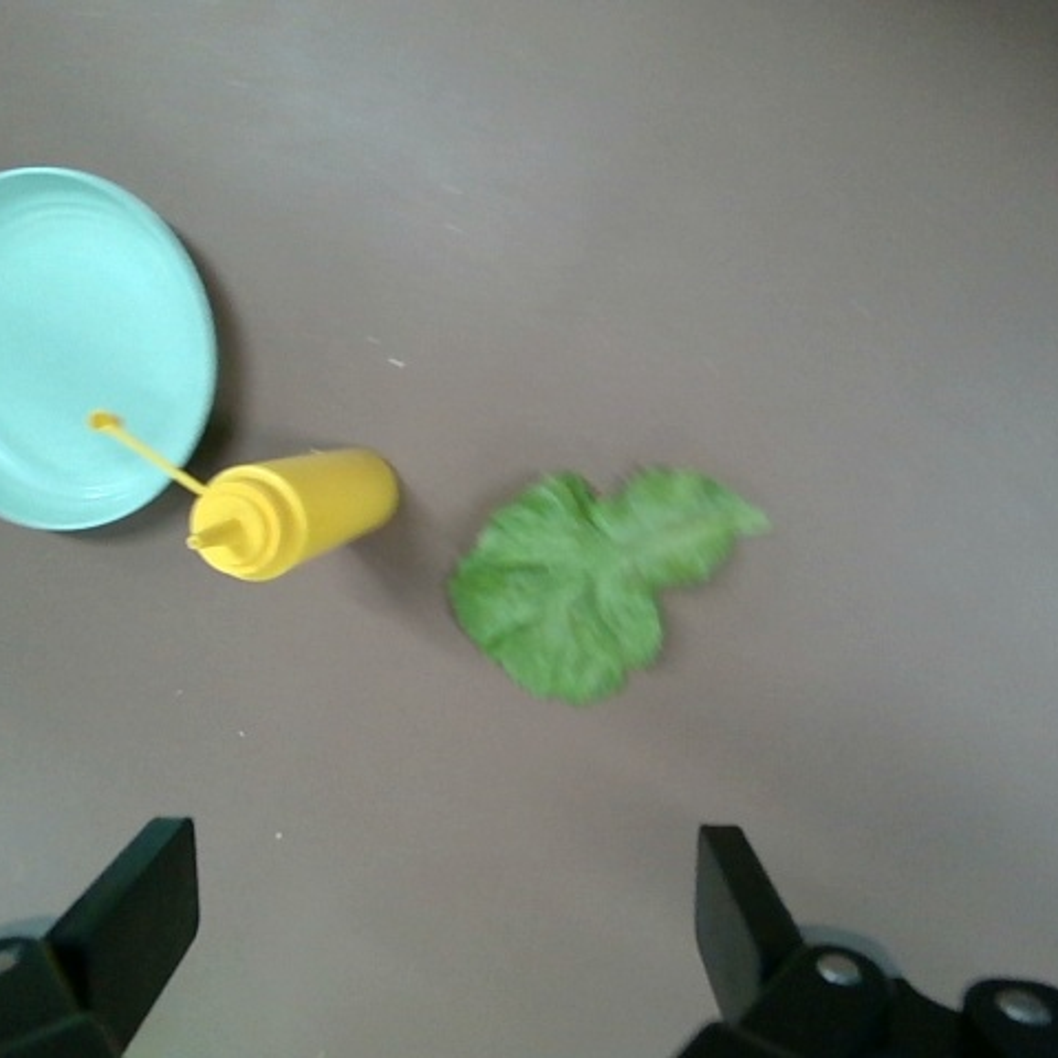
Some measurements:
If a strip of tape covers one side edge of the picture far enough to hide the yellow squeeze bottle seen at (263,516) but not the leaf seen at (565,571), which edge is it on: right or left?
Left.
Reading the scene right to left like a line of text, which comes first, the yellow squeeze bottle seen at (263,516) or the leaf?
The leaf.
